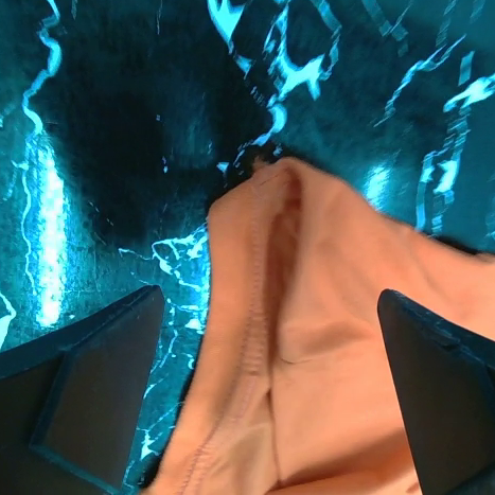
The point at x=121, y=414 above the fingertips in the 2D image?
No.
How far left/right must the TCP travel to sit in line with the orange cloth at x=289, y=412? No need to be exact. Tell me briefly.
1 centimeter right, roughly.
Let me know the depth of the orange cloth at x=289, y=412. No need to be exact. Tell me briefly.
22 centimeters.
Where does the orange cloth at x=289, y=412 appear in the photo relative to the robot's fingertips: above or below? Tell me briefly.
In the photo, the orange cloth at x=289, y=412 is below the robot's fingertips.
